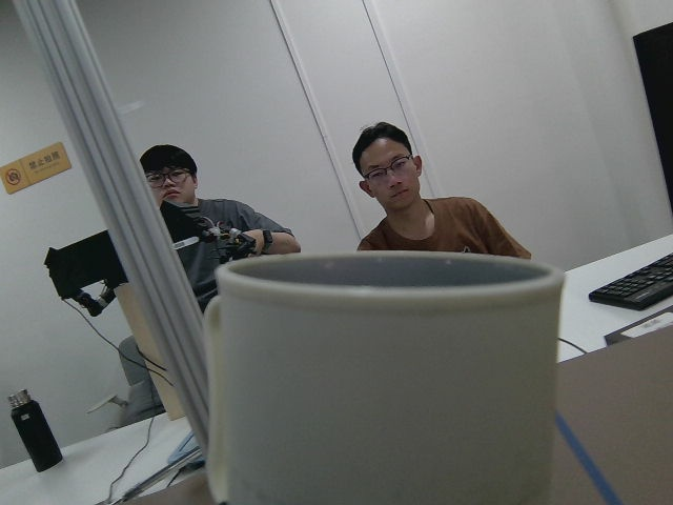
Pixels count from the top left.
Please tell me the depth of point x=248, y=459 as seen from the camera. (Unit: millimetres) Approximately 103 mm.
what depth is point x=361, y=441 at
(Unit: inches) Approximately 3.6 in.
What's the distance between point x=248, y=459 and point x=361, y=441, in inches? Approximately 1.1 in.
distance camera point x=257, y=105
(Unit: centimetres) Approximately 246.2 cm.
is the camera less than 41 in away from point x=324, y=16 No.
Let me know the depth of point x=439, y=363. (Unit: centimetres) Approximately 9.2 cm.
